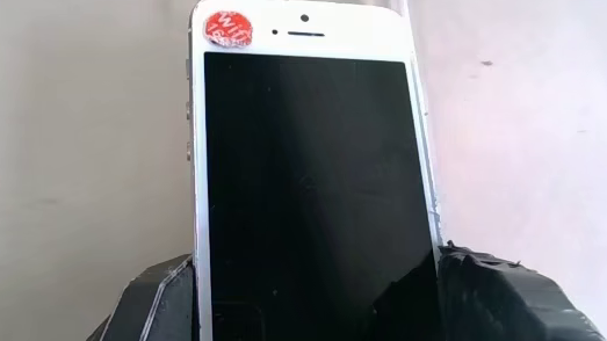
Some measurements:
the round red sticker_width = 11 millimetres
